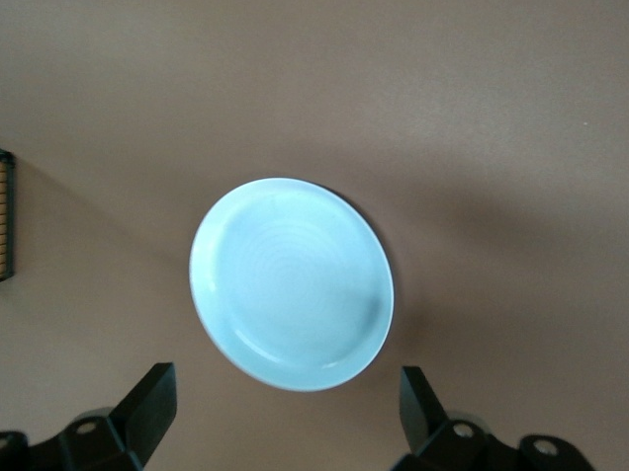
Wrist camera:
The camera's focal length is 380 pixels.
Input: Checking: how far is the surface at <412, 288> from my camera right now? Roughly is fine. Say it as you would aloud.
Output: Thirty centimetres
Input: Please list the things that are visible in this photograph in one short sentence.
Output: A pale blue plate, two black gripper fingers, and part of a black-edged object with tan ridges are visible on a brownish surface.
Input: Would the surface at <537, 62> be farther from the viewpoint than the surface at <313, 353>? Return a boolean.
Output: False
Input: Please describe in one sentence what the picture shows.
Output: The picture shows a pale blue plate lying on a plain brownish surface, with two black gripper fingers at the bottom and a partly visible dark-edged object at the left.
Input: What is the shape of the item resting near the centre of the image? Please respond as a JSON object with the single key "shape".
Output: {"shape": "round"}
Input: What is the depth value of the pale blue plate near <292, 283>? Roughly is fine. Say it as you would aloud.
Output: Thirty-three centimetres
